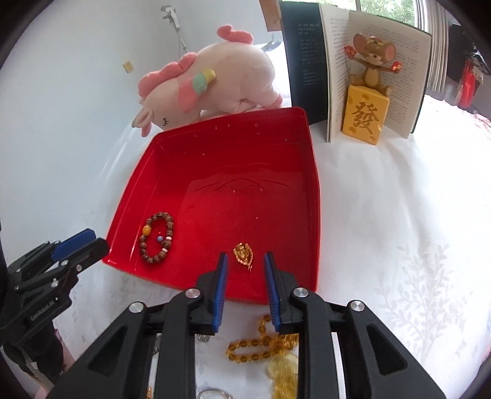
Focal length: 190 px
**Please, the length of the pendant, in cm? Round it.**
3 cm

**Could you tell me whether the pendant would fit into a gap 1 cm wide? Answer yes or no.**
No

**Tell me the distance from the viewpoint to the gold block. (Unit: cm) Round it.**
21 cm

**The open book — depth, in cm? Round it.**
16 cm

